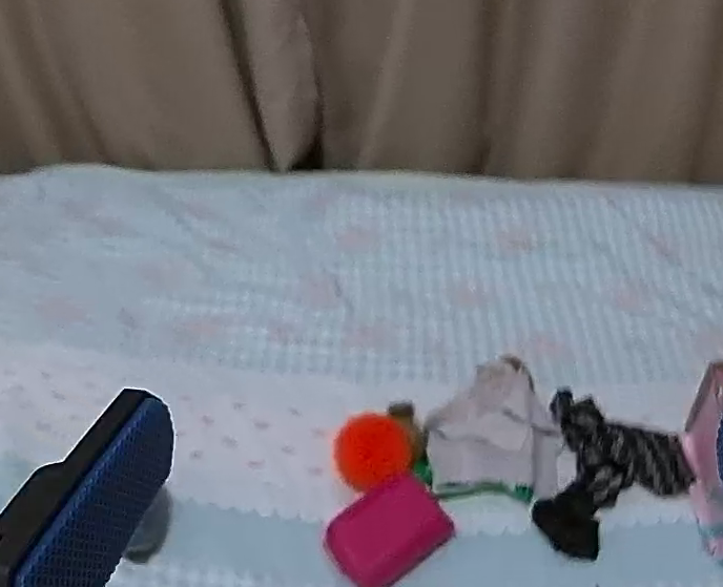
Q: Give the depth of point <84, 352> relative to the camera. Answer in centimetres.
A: 73.0 centimetres
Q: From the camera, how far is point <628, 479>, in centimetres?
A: 55.1 centimetres
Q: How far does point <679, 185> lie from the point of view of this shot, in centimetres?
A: 96.0 centimetres
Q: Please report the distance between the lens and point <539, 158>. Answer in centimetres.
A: 96.0 centimetres
